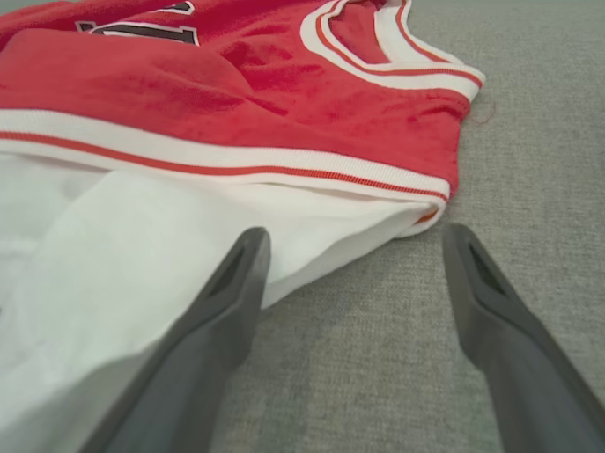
What's the range from the camera to the spot at pixel column 46, row 48? Reply in plain English. Looks like 6.4 inches.
From this vantage point, how far off is the spot at pixel column 245, row 383? Reply in plain English. About 4.9 inches.
Range to the spot at pixel column 208, row 208? Reply in plain English. About 5.3 inches.
Work out how far the spot at pixel column 321, row 391 is from the camera's viewpoint. Reply in plain English. I'd say 4.7 inches.
